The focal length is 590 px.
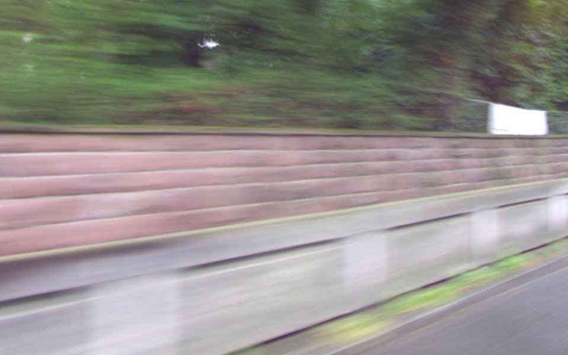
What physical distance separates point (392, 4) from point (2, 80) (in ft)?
24.2

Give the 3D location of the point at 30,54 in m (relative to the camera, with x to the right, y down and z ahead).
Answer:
(-2.33, -1.09, 5.19)

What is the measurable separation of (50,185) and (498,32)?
10972mm

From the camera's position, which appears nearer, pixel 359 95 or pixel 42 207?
pixel 42 207

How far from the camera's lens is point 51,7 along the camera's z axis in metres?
5.89

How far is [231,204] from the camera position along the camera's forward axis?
245 inches

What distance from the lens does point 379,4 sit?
10289 mm

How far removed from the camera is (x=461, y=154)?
10116 millimetres

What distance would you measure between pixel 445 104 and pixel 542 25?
5.62 m

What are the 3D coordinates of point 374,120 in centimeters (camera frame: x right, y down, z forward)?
(138, -86, 911)

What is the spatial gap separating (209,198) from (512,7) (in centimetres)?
1100

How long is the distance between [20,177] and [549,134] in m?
11.3

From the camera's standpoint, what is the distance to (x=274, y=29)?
7.60 meters

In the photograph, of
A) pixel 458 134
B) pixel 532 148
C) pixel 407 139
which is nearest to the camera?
pixel 407 139

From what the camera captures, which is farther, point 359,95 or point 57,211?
point 359,95

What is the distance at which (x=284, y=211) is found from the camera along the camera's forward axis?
272 inches

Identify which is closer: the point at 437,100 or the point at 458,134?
the point at 458,134

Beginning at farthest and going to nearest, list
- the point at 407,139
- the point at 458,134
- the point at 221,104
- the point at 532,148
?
the point at 532,148 > the point at 458,134 > the point at 407,139 > the point at 221,104

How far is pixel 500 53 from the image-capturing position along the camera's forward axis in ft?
40.5

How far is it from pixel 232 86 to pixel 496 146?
6.16 meters

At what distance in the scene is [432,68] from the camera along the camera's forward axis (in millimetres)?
10075

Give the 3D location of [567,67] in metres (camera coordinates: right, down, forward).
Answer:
(8.19, -3.10, 17.42)

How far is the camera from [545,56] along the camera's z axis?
572 inches
